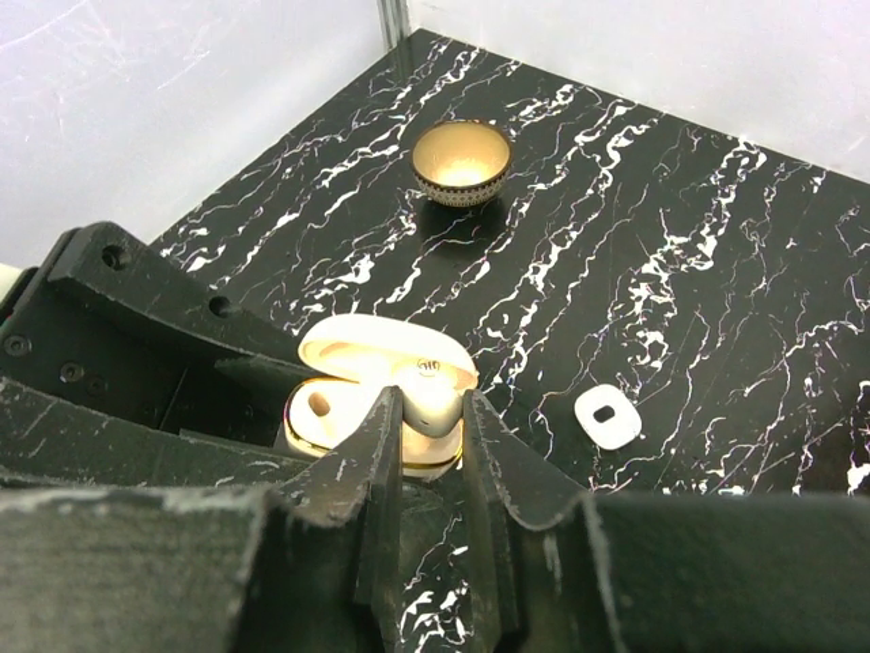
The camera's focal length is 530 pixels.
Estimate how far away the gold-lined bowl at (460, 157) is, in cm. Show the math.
Physical span ≈ 10.5 cm
Edge pixels: (412, 163), (510, 163)
Span in the image = 510 − 412 = 98 px
Depth = focal length × physical span ÷ span in the image = 530 × 10.5 ÷ 98 = 56.8 cm
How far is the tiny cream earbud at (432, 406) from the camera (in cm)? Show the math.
Physical span ≈ 2.3 cm
Edge pixels: (418, 360), (441, 435)
Span in the image = √((441 − 418)² + (435 − 360)²) = 78 px
Depth = focal length × physical span ÷ span in the image = 530 × 2.3 ÷ 78 = 15.6 cm
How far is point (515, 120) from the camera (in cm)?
68.4
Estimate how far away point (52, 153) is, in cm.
52.7
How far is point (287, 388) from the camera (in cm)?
17.4
